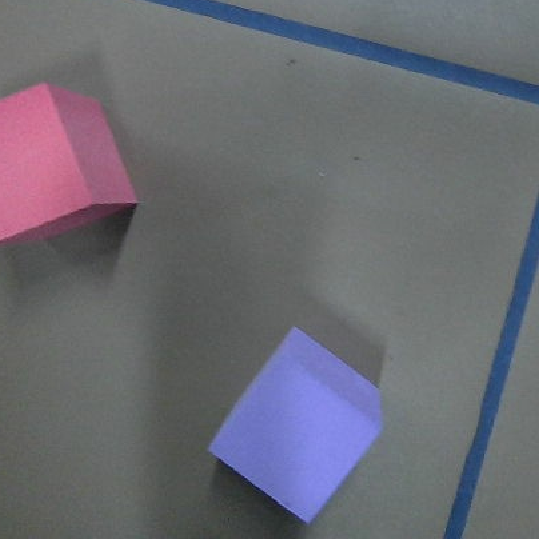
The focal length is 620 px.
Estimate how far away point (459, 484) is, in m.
0.36
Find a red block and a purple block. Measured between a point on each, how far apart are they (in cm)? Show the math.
Red block: pixel (34, 164), depth: about 29.2 cm
Purple block: pixel (299, 440), depth: about 28.9 cm
Gap in the image plane: about 18.1 cm
Depth gap = 29.2 - 28.9 = 0.3 cm
Distance = sqrt(gap in the image plane^2 + depth gap^2) = sqrt(18.1^2 + 0.3^2) = 18.1 cm
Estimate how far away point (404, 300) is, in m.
0.35
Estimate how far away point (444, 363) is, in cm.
35.3
